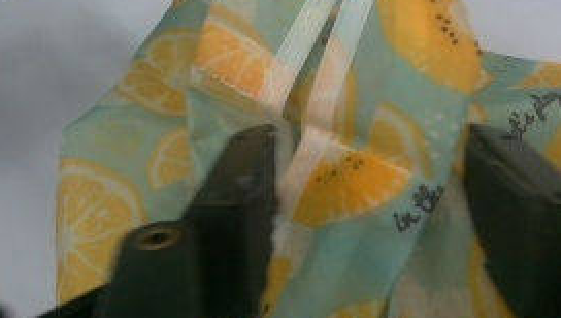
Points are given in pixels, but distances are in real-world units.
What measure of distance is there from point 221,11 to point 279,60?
0.02 meters

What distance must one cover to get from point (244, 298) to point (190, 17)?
0.15 meters

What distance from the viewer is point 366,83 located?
9.2 centimetres

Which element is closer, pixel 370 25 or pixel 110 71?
pixel 370 25

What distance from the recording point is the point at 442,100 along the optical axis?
0.09m

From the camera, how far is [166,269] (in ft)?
0.21

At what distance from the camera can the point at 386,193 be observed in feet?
0.28

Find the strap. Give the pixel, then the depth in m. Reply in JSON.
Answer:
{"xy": [331, 62], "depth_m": 0.093}

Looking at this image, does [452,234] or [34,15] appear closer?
[452,234]

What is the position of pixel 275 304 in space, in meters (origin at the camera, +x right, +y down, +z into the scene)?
(-0.001, 0.027, 0.086)

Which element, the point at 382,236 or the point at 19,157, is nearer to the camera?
the point at 382,236

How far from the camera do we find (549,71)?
0.366 ft

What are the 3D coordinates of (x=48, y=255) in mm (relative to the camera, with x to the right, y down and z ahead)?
(-114, 47, 241)

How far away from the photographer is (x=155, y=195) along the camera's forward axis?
0.15 meters

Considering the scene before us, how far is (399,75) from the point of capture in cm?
9.1

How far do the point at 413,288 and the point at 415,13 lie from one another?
0.194 ft

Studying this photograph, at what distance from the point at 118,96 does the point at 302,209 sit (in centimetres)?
11.6

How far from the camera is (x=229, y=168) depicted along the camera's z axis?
0.277 ft
